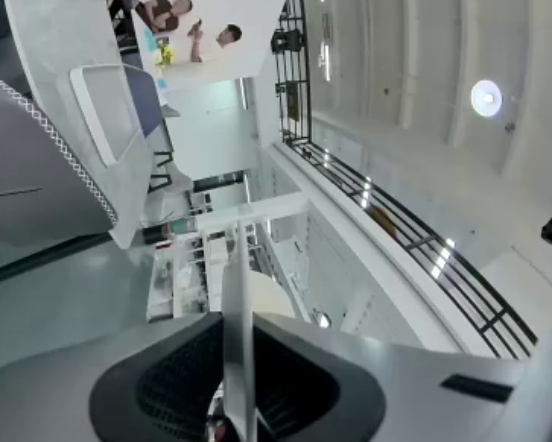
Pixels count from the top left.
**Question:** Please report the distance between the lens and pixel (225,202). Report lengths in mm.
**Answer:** 6417mm

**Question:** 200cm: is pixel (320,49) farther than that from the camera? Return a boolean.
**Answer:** True

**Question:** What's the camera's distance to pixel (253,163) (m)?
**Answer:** 6.236m

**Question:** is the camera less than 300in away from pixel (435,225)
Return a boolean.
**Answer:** True

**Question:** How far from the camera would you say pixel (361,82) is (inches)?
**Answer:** 226.4in

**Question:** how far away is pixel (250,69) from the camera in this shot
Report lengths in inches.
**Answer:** 112.9in

